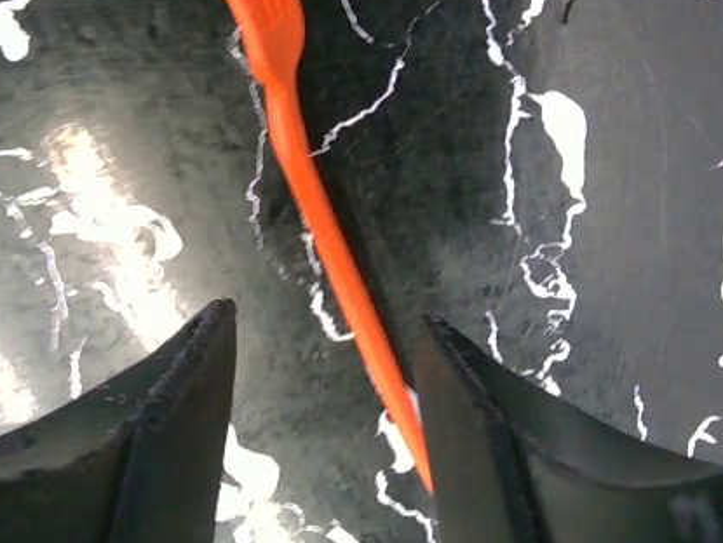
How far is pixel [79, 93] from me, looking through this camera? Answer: ~5.7 inches
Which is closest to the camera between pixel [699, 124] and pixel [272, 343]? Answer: pixel [699, 124]
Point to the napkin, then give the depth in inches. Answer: I can't answer that: there isn't a napkin in the photo.
